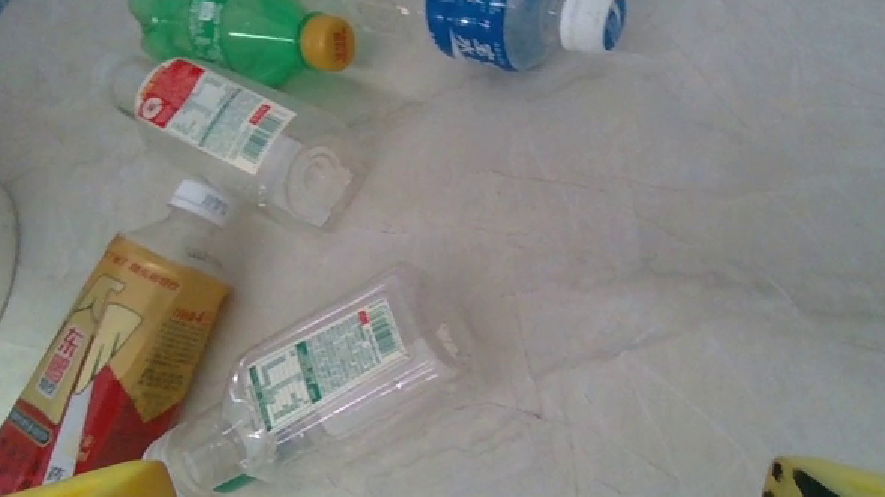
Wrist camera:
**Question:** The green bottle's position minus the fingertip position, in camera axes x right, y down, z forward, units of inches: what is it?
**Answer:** (-4.7, -6.8, 9.5)

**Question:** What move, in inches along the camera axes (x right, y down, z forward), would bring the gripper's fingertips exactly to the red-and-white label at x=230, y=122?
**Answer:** (-4.6, -4.3, 8.2)

